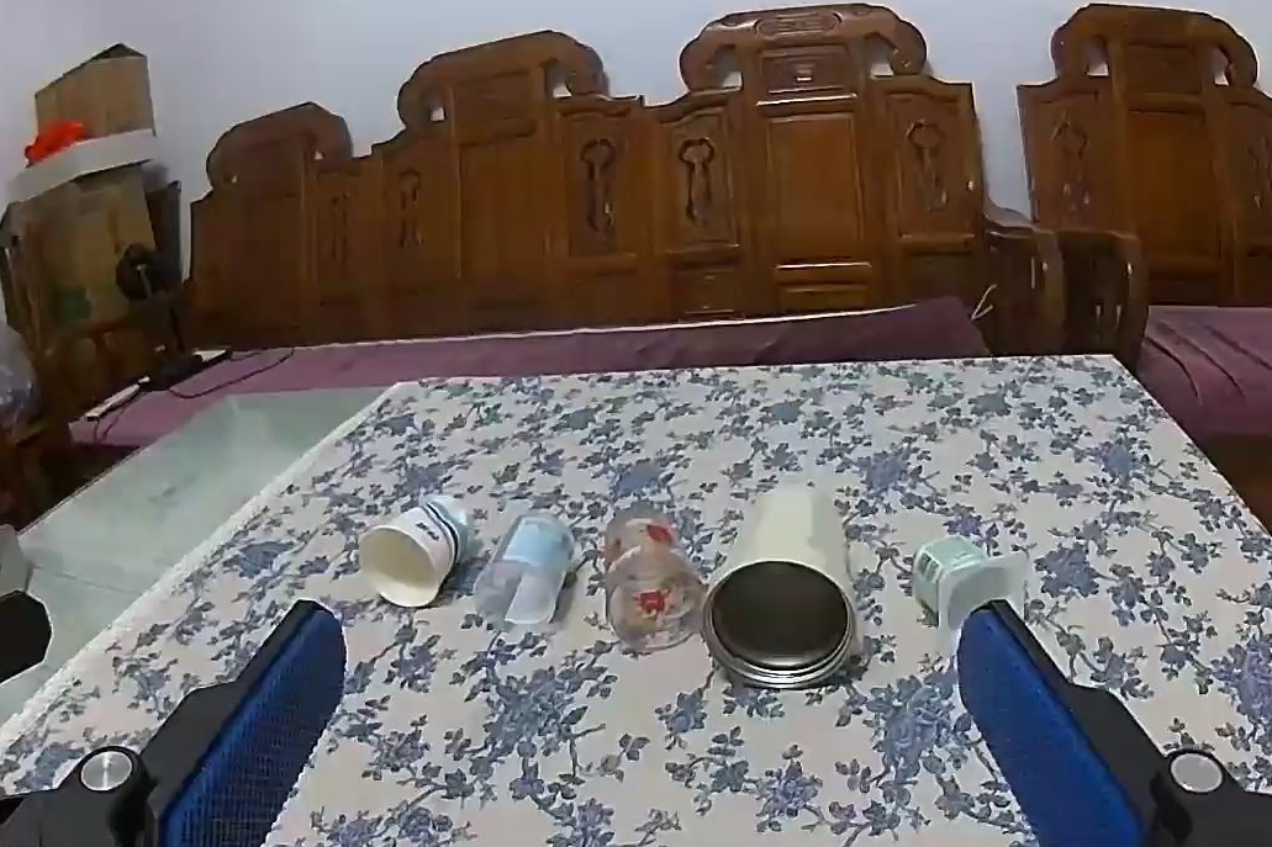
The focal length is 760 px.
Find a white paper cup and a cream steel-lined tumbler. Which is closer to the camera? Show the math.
White paper cup: pixel (412, 552), depth ≈ 53.9 cm
Cream steel-lined tumbler: pixel (782, 593), depth ≈ 45.0 cm
Compare the depths: 45.0 < 53.9
Closer to the camera: cream steel-lined tumbler
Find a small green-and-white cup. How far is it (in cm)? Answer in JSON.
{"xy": [965, 571], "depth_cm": 41.9}
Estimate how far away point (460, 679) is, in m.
0.47
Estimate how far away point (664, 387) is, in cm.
92.2
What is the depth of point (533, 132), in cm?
162.7
